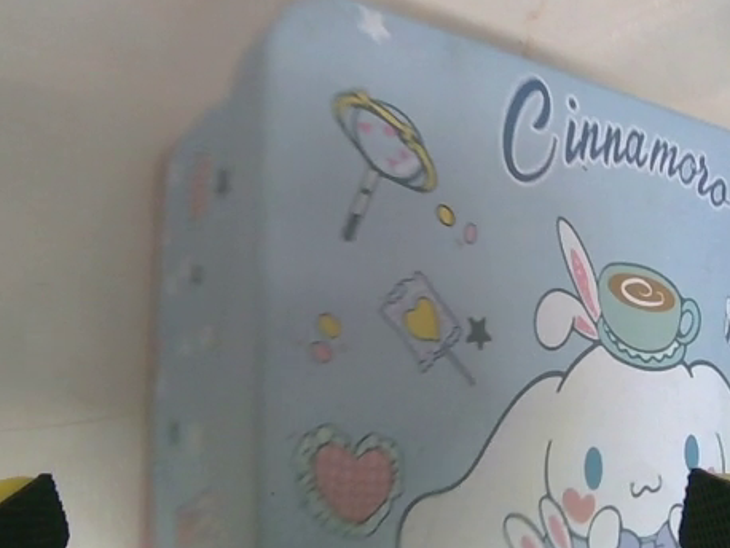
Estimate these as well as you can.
measured depth of pixel (442,109) (mm) ... 113
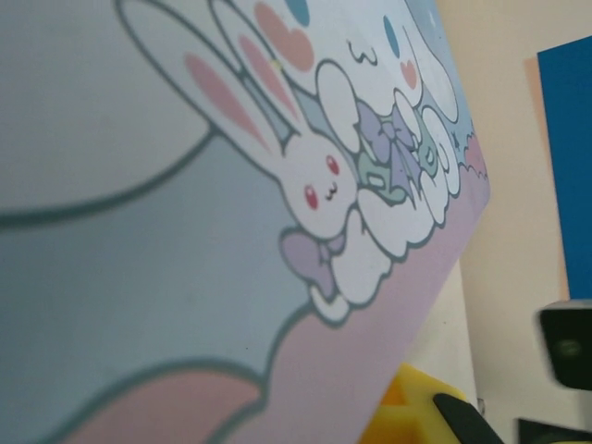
measured depth of pixel (573,425) (mm) ... 505
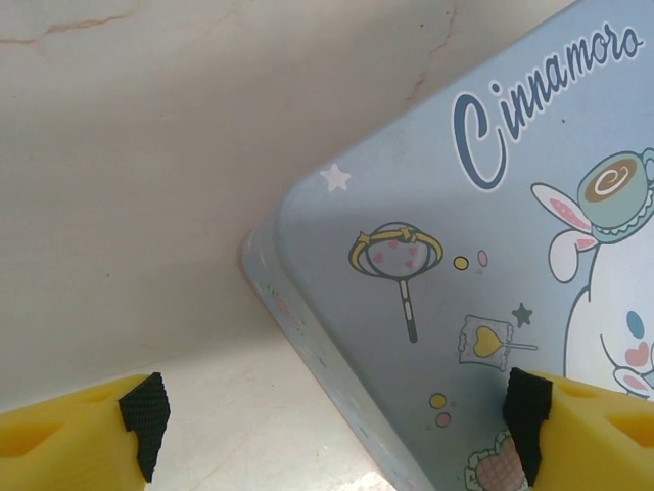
measured depth of pixel (289,397) (mm) ... 149
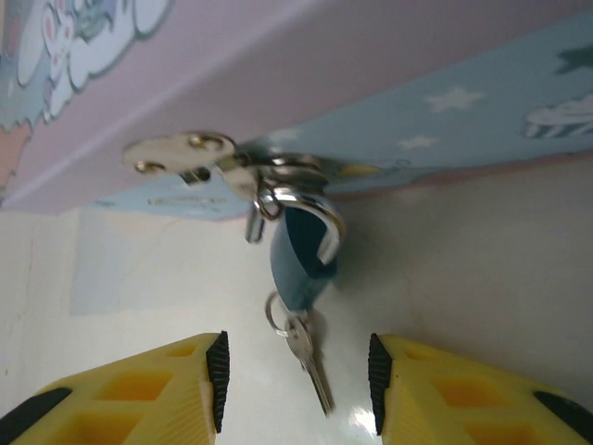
measured depth of pixel (374,152) (mm) ... 69
